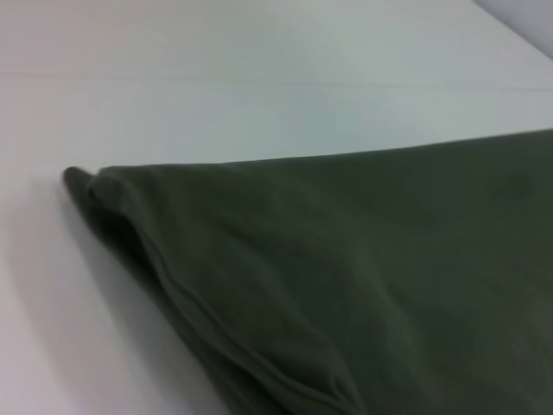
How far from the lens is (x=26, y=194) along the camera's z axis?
270mm

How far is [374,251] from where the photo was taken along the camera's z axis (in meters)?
0.331

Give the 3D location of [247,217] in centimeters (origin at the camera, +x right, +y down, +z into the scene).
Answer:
(-1.3, 0.4, 30.7)

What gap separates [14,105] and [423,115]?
1.213 ft

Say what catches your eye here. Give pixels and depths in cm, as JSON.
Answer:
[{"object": "shirt", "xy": [363, 285], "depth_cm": 30.0}]

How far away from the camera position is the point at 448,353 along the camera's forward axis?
29.2 cm

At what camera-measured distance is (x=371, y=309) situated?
0.288 m

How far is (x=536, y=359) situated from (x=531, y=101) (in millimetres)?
464

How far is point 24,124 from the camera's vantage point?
1.007 feet

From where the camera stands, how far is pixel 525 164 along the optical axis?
1.679ft

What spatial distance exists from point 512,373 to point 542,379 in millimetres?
21

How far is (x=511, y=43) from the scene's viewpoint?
0.857 metres

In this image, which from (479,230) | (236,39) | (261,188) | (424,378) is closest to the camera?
(424,378)

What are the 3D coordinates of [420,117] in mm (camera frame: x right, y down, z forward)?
(147, -92, 518)

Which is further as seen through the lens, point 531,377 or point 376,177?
point 376,177

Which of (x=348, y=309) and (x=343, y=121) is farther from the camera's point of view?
(x=343, y=121)

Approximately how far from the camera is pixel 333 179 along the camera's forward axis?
37.6 centimetres

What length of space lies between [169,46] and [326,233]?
0.736ft
